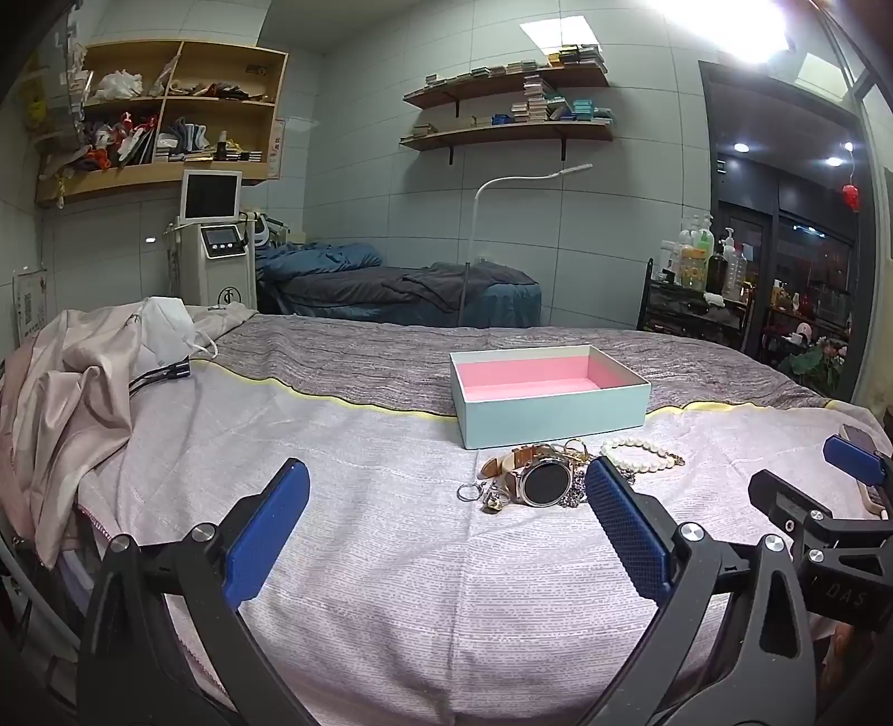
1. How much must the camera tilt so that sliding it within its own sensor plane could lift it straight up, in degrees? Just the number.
19
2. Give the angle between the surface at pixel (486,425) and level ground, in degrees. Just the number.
88
